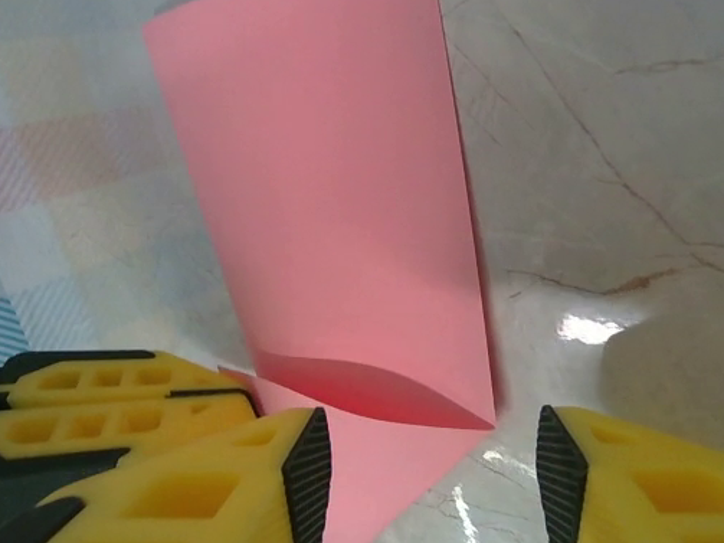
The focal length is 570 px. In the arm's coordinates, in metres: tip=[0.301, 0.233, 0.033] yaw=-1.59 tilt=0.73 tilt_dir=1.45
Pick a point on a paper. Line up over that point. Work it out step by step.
Paper: pixel (304, 75)
Going straight down, the gripper lands at: (510, 370)
Offset right in the image ≈ -0.053 m
Offset up in the image ≈ 0.051 m
Image right, in the arm's axes = (cos(yaw), sin(yaw)) = (cos(-1.59), sin(-1.59)) = (-0.019, -1.000)
Image up, in the arm's axes = (-sin(yaw), cos(yaw)) = (1.000, -0.019)
Move = offset right · image right + offset up · image up = -0.053 · (-0.019, -1.000) + 0.051 · (1.000, -0.019) = (0.052, 0.052) m
New position = tip + move = (0.301, 0.233) + (0.052, 0.052) = (0.353, 0.285) m
Distance to move = √(0.052² + 0.052²) = 0.074 m
Already lined up (within 0.02 m)? 0.074 ≥ 0.02, so no
